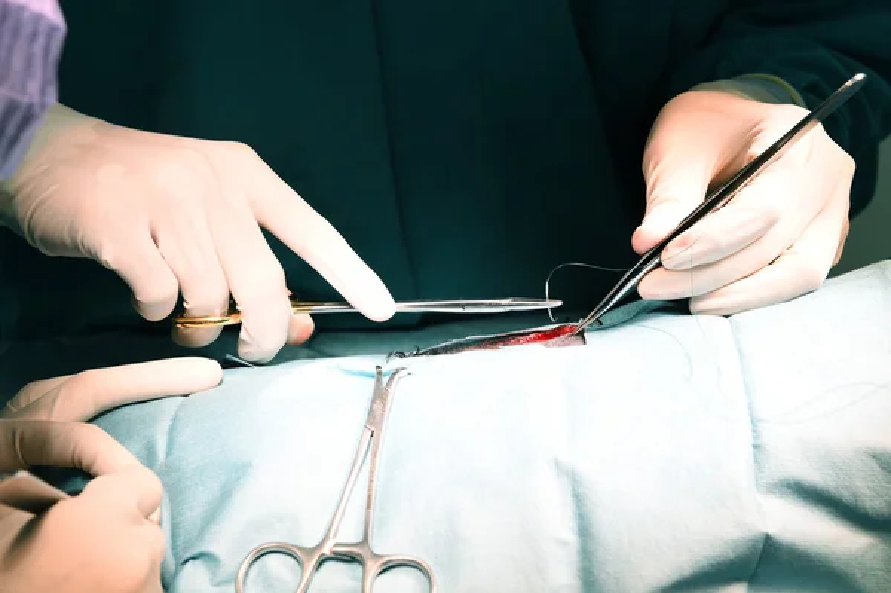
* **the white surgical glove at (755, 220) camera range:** 47.7 centimetres
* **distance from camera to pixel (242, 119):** 54.5 centimetres
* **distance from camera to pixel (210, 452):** 43.7 centimetres
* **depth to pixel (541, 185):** 59.5 centimetres
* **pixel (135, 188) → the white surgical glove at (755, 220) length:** 27.4 centimetres
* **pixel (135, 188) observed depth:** 46.9 centimetres
